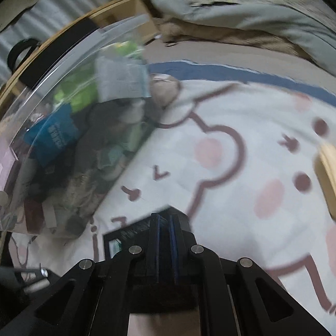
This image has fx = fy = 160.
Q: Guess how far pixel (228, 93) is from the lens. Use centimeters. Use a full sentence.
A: Measured from the camera, pixel (228, 93) is 22.8 cm away.
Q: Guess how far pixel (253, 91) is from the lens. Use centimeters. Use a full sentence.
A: Measured from the camera, pixel (253, 91) is 20.2 cm away.
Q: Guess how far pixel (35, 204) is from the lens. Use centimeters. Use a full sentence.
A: Measured from the camera, pixel (35, 204) is 15.9 cm away.
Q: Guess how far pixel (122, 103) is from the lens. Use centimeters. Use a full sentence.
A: Measured from the camera, pixel (122, 103) is 21.2 cm away.
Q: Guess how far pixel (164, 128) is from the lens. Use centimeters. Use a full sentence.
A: Measured from the camera, pixel (164, 128) is 28.5 cm away.
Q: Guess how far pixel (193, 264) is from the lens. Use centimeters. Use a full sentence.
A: Measured from the camera, pixel (193, 264) is 6.9 cm away.
